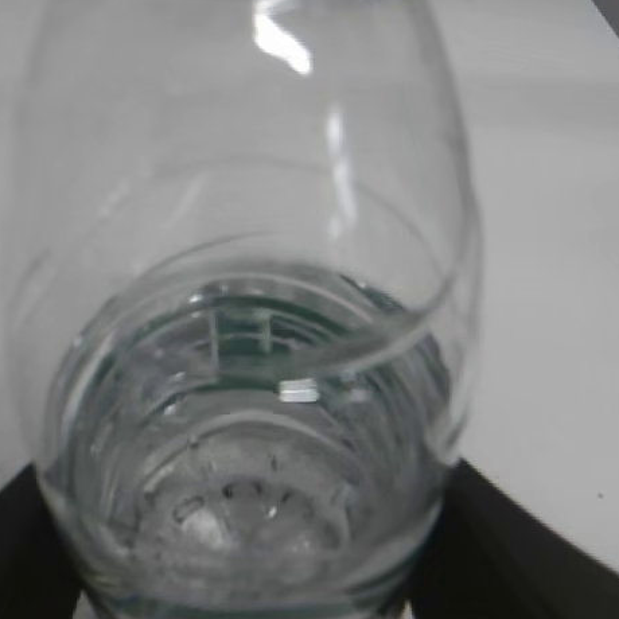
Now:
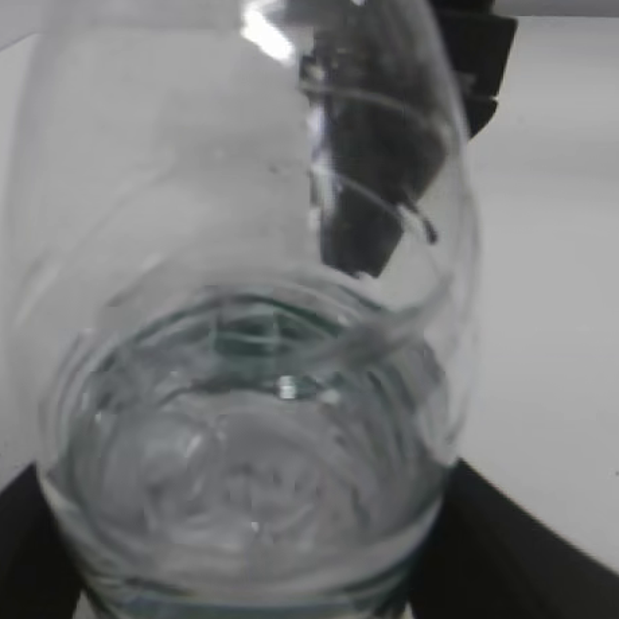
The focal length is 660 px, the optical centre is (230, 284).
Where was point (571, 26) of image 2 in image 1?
out of view
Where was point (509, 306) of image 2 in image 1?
[351, 234]
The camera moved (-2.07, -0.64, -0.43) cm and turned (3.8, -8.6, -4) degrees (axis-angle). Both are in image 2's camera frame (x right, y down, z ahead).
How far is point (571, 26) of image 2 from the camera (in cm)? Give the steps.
Match in image 1: out of view, so can't triangulate
Depth ≈ 53.0 cm
